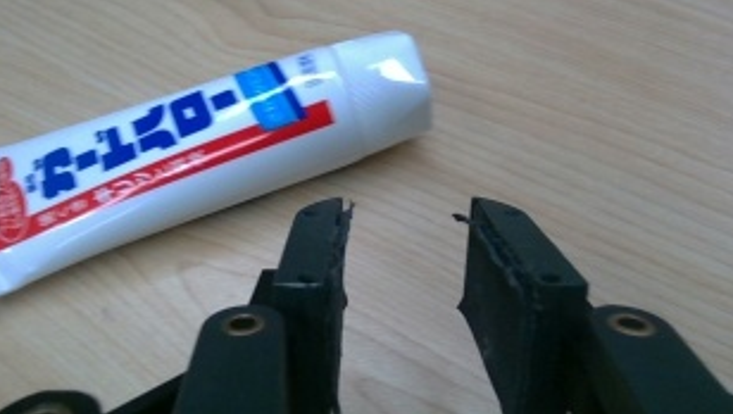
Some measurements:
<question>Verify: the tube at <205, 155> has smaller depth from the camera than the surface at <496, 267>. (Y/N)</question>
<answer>N</answer>
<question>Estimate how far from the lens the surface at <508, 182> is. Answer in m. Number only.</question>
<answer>0.181</answer>
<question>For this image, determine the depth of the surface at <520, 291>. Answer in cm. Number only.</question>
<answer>7.8</answer>
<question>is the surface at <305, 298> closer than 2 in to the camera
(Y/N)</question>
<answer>N</answer>
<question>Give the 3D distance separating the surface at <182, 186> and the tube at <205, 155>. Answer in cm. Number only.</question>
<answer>1.2</answer>
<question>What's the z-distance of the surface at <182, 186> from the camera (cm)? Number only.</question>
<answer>15.8</answer>
